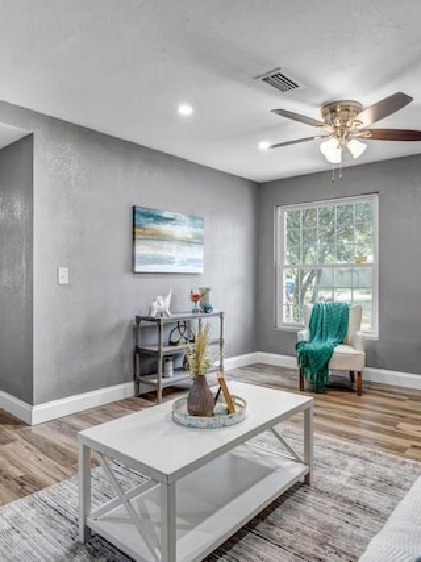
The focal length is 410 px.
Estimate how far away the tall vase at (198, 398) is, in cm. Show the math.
Edge pixels: (200, 375), (200, 416)
Real size ≈ 19.1 cm
Size in the image = 416 - 375 = 41 px
Depth = focal length · real size / size in the image = 410 · 19.1 / 41 = 191.0 cm
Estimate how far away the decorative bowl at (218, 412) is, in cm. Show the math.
Edge pixels: (171, 412), (246, 415)
Real size ≈ 33.4 cm
Size in the image = √((246 - 171)² + (415 - 412)²) = 75 px
Depth = focal length · real size / size in the image = 410 · 33.4 / 75 = 182.6 cm
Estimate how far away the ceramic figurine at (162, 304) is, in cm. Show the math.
Edge pixels: (170, 288), (170, 316)
Real size ≈ 26.1 cm
Size in the image = 316 - 288 = 28 px
Depth = focal length · real size / size in the image = 410 · 26.1 / 28 = 382.2 cm
